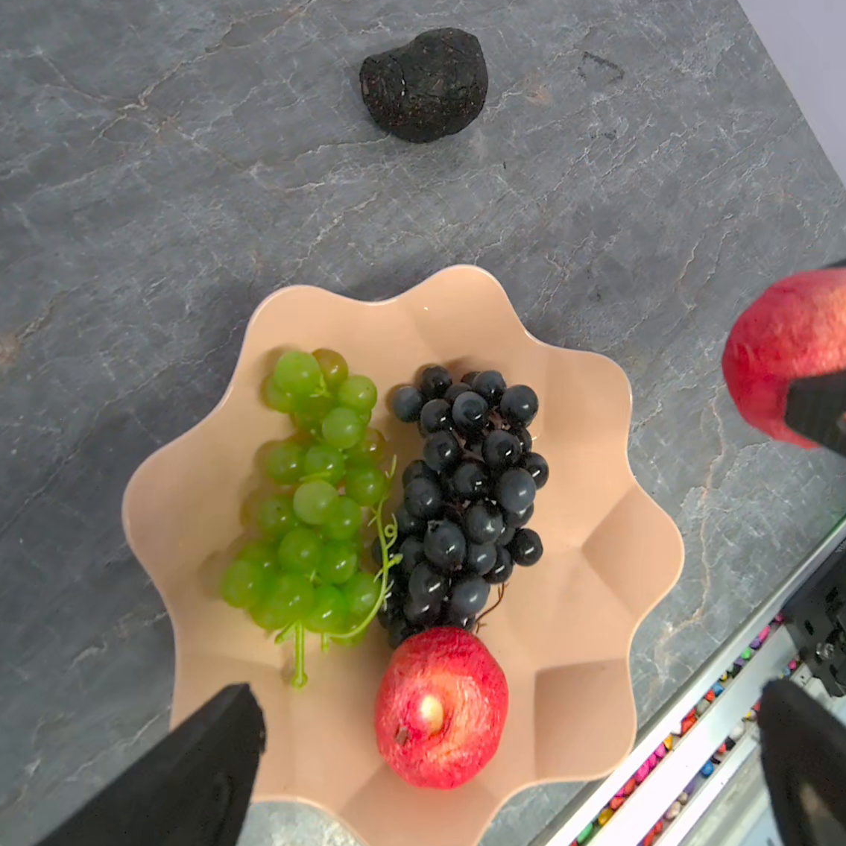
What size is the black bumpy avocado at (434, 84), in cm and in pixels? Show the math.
Real size ≈ 7.9 cm
Opposite edges: (367, 107), (486, 67)
Size in pixels = √((486 − 367)² + (107 − 67)²) = 126 px
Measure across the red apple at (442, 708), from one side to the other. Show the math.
Real size ≈ 5.4 cm
Opposite edges: (378, 691), (504, 725)
Size in pixels = √((504 − 378)² + (725 − 691)²) = 131 px
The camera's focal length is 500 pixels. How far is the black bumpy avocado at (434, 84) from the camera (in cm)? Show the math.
Distance from the camera = focal length × real size / size in pixels = 500 × 7.9 / 126 = 31.3 cm
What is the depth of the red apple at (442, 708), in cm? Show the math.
Distance from the camera = focal length × real size / size in pixels = 500 × 5.4 / 131 = 20.6 cm
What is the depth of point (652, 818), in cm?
30.5
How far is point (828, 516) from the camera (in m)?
0.409
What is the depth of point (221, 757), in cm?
8.5
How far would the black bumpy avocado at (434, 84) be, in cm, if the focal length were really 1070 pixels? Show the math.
Distance from the camera = focal length × real size / size in pixels = 1070 × 7.9 / 126 = 67.1 cm
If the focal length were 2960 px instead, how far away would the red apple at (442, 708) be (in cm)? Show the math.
Distance from the camera = focal length × real size / size in pixels = 2960 × 5.4 / 131 = 122.0 cm
